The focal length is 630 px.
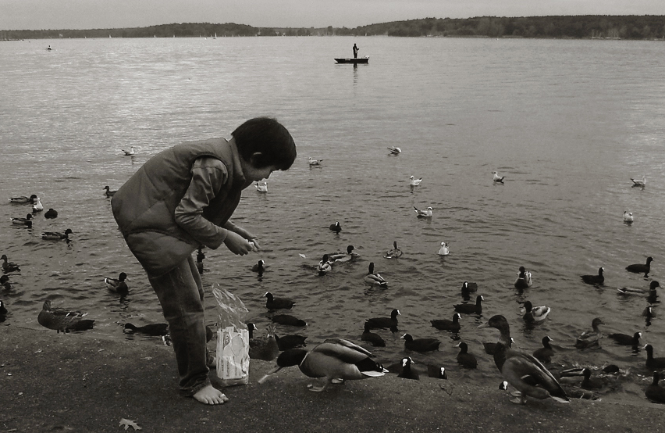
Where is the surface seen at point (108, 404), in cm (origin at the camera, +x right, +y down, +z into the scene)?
(-165, 138, 465)

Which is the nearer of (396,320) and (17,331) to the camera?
(17,331)

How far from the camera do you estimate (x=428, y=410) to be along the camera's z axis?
4659 mm

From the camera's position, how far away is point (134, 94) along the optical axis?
48.9 meters

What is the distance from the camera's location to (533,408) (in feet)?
15.7

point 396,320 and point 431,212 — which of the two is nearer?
point 396,320

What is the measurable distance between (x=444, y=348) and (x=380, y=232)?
18.3 ft

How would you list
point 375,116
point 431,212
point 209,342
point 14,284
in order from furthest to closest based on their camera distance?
point 375,116 > point 431,212 > point 14,284 > point 209,342

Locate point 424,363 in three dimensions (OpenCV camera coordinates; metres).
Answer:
(1.42, 2.24, 9.61)

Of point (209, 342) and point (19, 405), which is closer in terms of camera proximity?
point (19, 405)

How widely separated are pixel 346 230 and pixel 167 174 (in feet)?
36.7

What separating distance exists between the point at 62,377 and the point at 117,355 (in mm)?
510

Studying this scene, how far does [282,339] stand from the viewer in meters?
9.84

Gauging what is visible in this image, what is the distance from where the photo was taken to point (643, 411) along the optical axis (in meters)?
4.78

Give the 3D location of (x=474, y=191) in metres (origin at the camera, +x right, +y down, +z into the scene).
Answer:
(4.28, -0.76, 19.01)

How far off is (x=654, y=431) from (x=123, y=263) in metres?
11.2

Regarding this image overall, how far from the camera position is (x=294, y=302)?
454 inches

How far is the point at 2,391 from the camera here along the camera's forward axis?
4.79 metres

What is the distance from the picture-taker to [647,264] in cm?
1285

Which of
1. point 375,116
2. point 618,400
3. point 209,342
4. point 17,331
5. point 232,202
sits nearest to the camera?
point 232,202

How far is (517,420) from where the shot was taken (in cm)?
456

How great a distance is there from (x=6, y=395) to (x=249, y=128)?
273 cm

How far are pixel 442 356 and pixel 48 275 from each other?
8040 millimetres
